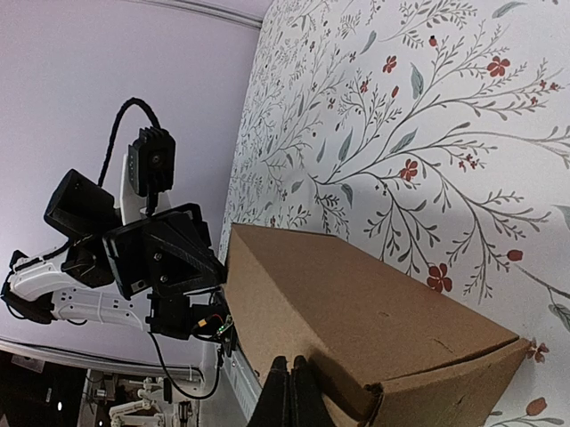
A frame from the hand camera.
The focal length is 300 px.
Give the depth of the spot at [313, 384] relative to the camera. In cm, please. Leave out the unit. 7.5
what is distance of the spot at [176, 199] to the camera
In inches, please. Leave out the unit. 28.7
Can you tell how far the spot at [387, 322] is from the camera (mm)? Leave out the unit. 105
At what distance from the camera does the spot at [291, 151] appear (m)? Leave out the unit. 0.383
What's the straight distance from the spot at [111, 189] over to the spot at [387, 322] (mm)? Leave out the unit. 733
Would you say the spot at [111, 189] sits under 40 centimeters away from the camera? no
